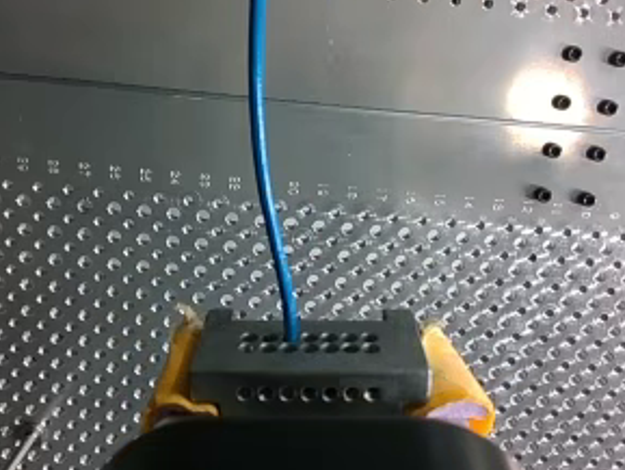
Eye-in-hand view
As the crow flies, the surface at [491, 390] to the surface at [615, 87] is 0.227m.
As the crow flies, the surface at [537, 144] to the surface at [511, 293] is 0.106m.
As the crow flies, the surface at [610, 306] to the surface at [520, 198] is 0.107m.
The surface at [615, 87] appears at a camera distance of 0.427m.
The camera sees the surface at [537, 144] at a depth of 0.436m.
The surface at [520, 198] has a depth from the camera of 0.445m.
